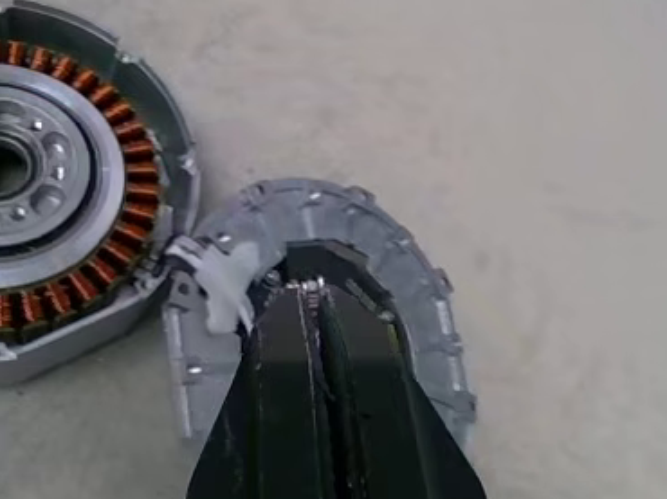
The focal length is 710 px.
Query: Determine whether the spot at x=404, y=292 is positioned at a distance of less than 10cm from the camera.
Result: No
Query: Find which of the spot at x=155, y=262 and the spot at x=240, y=92 lies farther from the camera.
Result: spot at x=240, y=92
Query: What is the depth value of the spot at x=100, y=227, in cm?
Result: 14.6
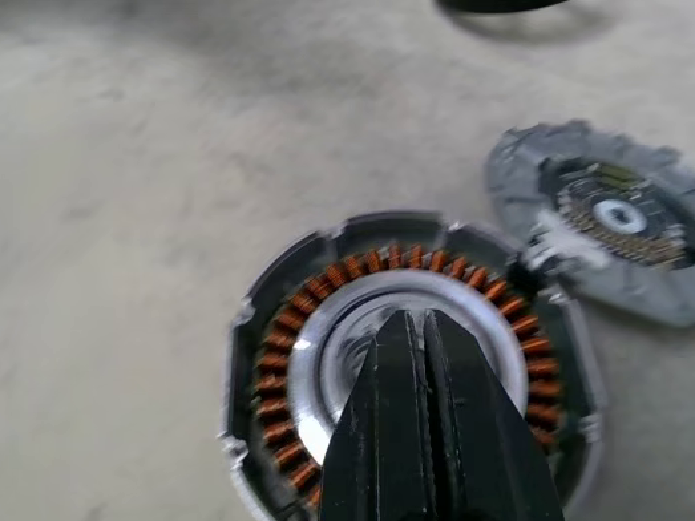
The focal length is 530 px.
Query: Determine whether the spot at x=7, y=382 is positioned at a distance of less than 8cm from the camera.
Result: No
Query: Find which of the spot at x=3, y=392 and the spot at x=382, y=145 lies farther from the camera.
Result: spot at x=382, y=145
Query: What is the depth value of the spot at x=75, y=501, in cm?
Result: 12.8
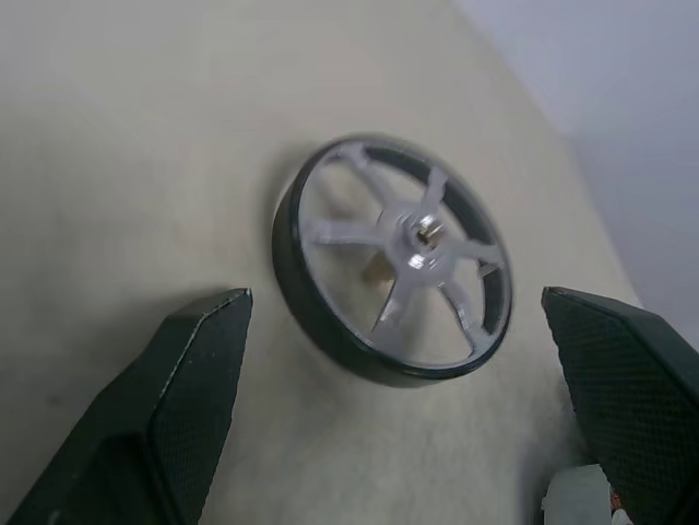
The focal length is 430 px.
Query: Determine whether the spot at x=71, y=207 is positioned at a distance of less than 4cm from the camera.
Result: No
Query: Find which of the spot at x=237, y=291 and the spot at x=56, y=352 lies farther from the camera.
Result: spot at x=237, y=291
Query: What is the depth value of the spot at x=517, y=494, in cm?
Result: 15.1
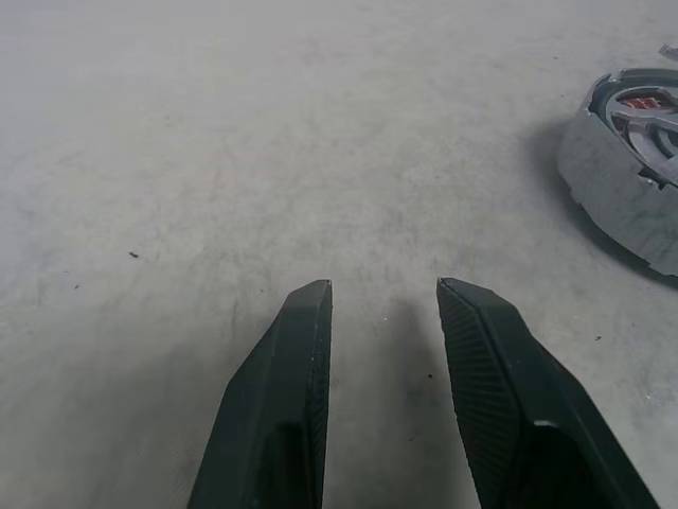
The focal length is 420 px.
Query: Determine whether the spot at x=421, y=467 is positioned at a distance of less than 10cm from the camera.
Result: Yes
Query: Find which of the spot at x=469, y=175 and the spot at x=342, y=414 lies farther from the camera.
Result: spot at x=469, y=175
Query: What is the depth value of the spot at x=432, y=34, in cm?
Result: 19.7
